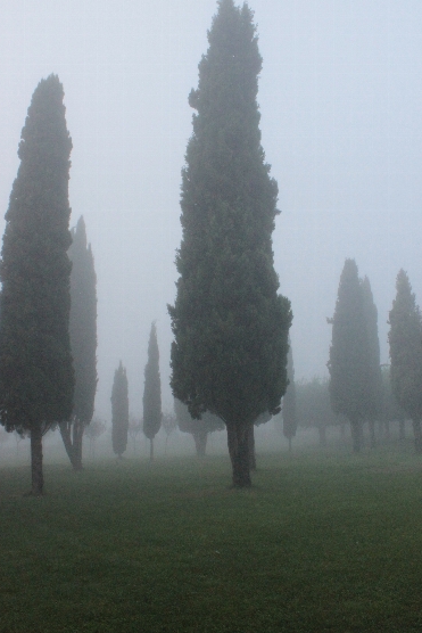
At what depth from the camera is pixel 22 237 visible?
20846 mm

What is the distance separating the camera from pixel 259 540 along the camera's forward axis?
11.0 m

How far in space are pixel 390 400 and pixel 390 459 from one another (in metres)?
20.0

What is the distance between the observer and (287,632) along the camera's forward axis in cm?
675

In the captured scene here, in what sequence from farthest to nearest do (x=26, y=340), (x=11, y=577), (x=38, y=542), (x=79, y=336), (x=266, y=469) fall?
(x=79, y=336) > (x=266, y=469) > (x=26, y=340) > (x=38, y=542) > (x=11, y=577)

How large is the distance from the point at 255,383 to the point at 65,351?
7462 millimetres

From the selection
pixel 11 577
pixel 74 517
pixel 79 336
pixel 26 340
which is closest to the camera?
pixel 11 577

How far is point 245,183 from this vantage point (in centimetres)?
2120

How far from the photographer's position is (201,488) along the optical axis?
19713 millimetres

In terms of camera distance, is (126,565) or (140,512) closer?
(126,565)

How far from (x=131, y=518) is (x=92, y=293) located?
94.9ft

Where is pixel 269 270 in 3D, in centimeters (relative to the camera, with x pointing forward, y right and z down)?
(2029, 217, -173)

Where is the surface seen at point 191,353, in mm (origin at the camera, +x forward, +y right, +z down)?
(19780, -706, 1342)

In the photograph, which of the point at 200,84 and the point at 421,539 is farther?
the point at 200,84

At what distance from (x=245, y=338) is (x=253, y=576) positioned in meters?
11.2

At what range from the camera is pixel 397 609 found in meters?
7.27

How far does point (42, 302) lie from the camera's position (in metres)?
20.5

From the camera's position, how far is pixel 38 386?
20.2 meters

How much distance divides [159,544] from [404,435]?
45729 mm

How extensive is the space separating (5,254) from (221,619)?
17.2 meters

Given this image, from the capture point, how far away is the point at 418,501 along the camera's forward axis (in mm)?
14861

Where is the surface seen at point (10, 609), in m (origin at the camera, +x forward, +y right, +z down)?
(7.73, -2.83, 4.14)

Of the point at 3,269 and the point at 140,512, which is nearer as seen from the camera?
the point at 140,512
